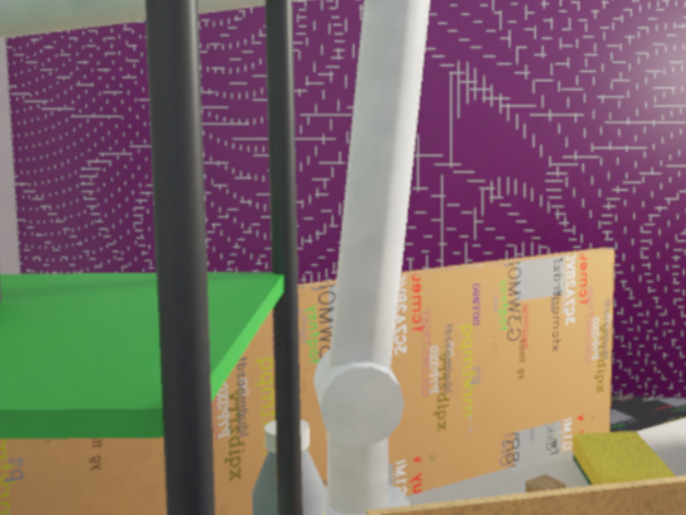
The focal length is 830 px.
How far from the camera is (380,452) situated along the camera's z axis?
0.704 metres

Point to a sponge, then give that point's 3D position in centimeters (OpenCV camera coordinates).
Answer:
[617,458], at (26.9, 19.7, 80.9)

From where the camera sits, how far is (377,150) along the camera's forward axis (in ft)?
2.151

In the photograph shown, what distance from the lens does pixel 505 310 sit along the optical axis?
3.868 ft

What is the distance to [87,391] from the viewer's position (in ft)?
1.011

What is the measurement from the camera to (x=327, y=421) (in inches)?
26.65

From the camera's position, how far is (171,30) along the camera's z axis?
258mm
